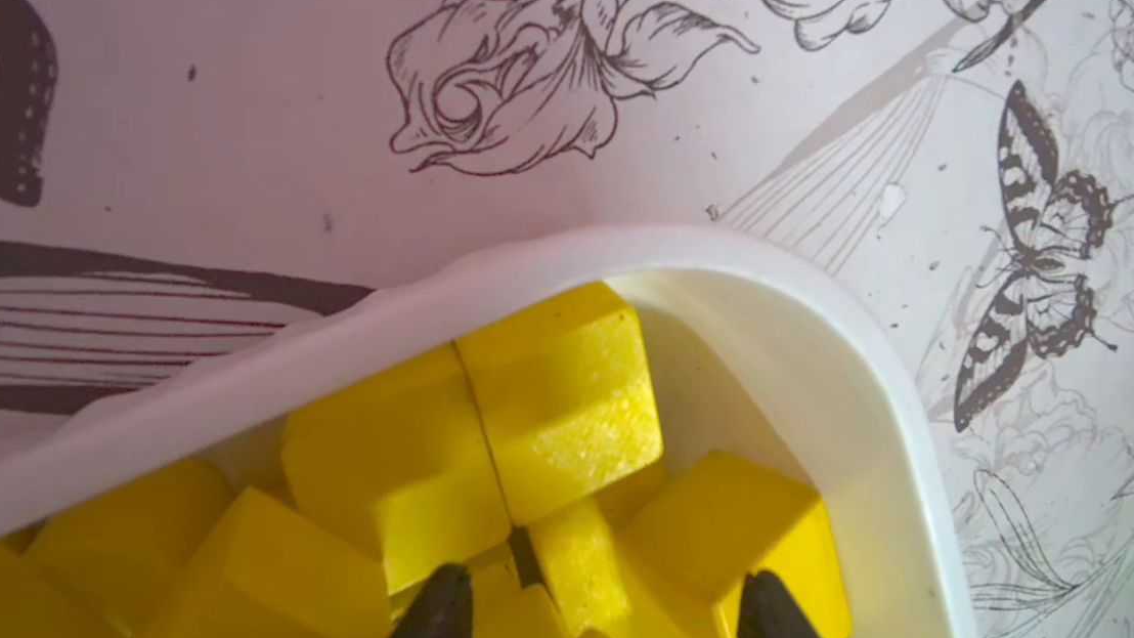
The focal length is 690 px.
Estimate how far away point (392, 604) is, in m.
0.111
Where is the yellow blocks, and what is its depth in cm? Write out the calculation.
Pixel: (564, 402)
Endpoints: (483, 429), (650, 374)
Apparent size = √((650 − 483)² + (429 − 374)²) = 176 px
Physical size ≈ 2.9 cm
Distance = focal length × physical size ÷ apparent size = 690 × 2.9 ÷ 176 = 11.4 cm
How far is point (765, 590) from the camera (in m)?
0.087
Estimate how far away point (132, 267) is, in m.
0.121
